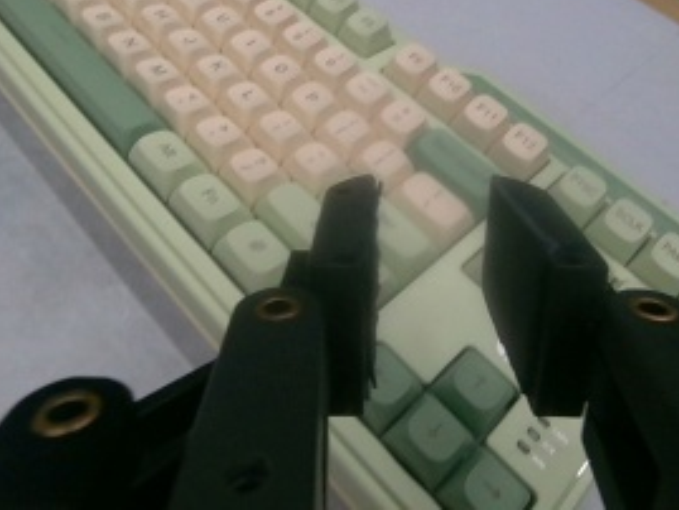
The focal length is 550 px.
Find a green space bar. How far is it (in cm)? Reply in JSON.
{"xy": [97, 87], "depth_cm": 19.0}
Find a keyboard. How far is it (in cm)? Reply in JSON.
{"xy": [215, 84], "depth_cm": 20.1}
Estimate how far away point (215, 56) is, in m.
0.210
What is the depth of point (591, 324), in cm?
7.7
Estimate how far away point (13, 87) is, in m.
0.199
